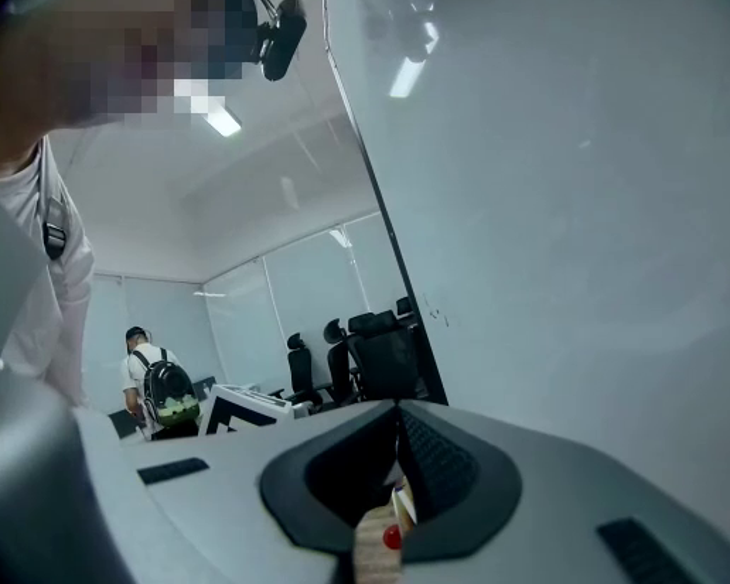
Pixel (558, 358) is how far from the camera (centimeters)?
approximately 5.6 cm
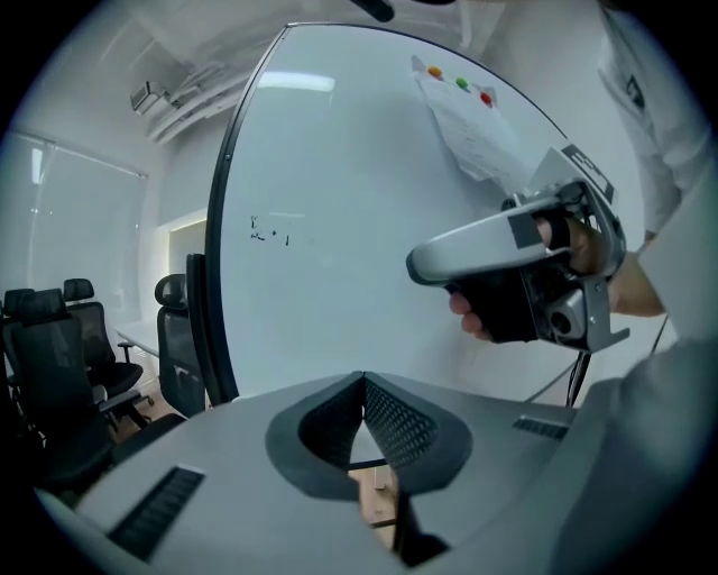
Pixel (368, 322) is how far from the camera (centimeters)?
approximately 17.4 cm
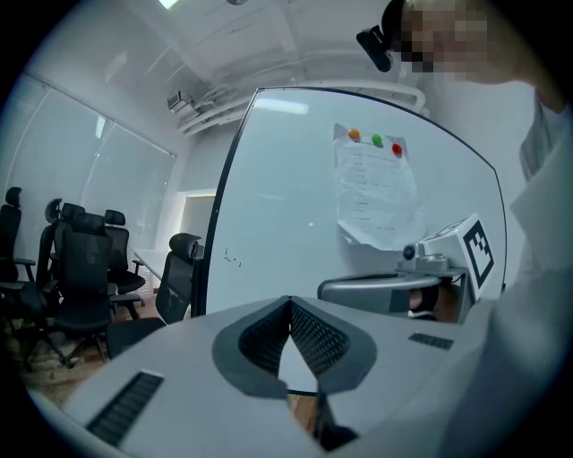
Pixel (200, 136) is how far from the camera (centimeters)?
approximately 195.1 cm
